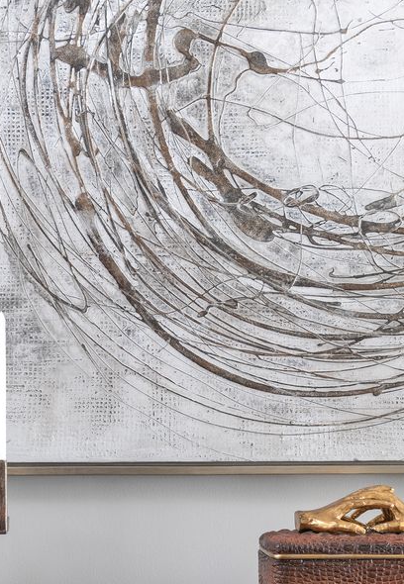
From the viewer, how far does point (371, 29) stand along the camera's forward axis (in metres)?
1.57

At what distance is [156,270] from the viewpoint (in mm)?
1493

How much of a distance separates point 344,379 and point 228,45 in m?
0.50

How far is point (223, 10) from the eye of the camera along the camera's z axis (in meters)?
1.55

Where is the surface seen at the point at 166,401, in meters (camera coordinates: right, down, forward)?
(-0.05, 0.16, 1.48)

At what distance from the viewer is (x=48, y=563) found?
1462mm

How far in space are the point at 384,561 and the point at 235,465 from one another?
13.5 inches

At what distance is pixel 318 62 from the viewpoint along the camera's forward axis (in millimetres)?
1563

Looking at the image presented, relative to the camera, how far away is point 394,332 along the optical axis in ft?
5.00

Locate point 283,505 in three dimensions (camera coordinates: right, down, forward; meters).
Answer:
(0.12, 0.31, 1.51)

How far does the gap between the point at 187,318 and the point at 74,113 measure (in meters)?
0.33

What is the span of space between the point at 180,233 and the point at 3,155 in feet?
0.90

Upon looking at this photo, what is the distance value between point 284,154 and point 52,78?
35 centimetres

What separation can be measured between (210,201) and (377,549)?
568 mm

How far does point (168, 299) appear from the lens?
1.49 m

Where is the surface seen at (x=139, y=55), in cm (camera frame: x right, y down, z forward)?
(-9, -33, 153)

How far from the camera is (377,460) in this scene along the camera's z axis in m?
1.50

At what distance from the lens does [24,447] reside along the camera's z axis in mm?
1449
